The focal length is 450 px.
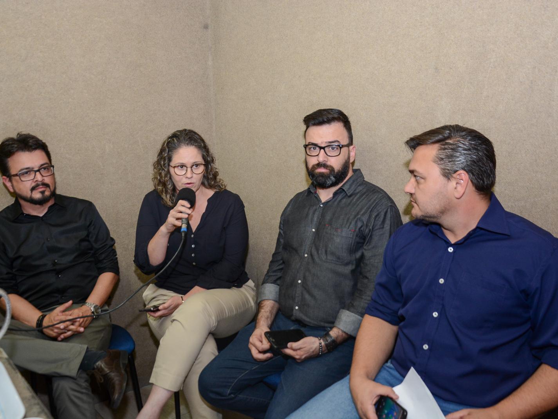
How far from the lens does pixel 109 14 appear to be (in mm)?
2863

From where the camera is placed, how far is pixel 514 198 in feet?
5.78

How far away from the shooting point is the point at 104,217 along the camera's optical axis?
2982mm

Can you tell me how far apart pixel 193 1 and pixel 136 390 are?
2592 millimetres

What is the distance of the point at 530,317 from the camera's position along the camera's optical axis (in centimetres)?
142

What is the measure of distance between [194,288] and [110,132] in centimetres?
120

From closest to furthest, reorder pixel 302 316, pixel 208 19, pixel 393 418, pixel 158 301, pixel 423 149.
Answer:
1. pixel 393 418
2. pixel 423 149
3. pixel 302 316
4. pixel 158 301
5. pixel 208 19

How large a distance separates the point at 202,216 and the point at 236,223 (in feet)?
0.67

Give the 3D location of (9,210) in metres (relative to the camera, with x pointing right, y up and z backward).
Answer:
(-1.50, 0.00, -2.51)

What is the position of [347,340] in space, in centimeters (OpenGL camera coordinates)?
(30, -57, -198)

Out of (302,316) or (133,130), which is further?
(133,130)

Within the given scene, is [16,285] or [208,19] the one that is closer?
[16,285]

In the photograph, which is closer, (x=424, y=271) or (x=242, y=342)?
(x=424, y=271)

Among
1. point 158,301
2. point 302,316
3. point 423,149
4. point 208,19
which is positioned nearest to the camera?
point 423,149

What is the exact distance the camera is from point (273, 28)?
2.76m

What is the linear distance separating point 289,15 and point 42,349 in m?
2.20

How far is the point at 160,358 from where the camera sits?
7.04 feet

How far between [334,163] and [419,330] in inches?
35.2

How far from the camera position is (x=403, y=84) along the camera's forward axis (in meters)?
2.08

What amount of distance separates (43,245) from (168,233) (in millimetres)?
727

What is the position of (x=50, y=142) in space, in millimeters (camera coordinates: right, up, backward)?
(-1385, 406, -2736)

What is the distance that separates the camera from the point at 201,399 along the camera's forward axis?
7.34 ft

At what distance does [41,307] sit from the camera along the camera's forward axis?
250 cm
